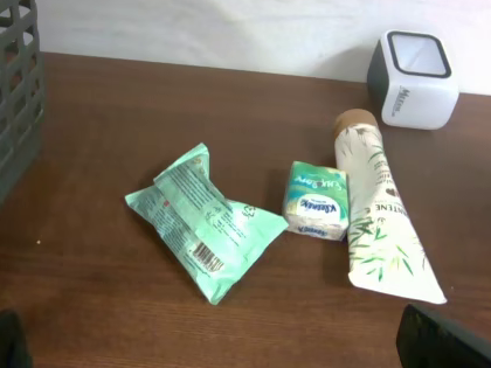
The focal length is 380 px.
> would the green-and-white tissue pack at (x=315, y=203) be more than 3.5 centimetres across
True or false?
True.
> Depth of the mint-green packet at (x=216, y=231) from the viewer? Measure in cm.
27.4
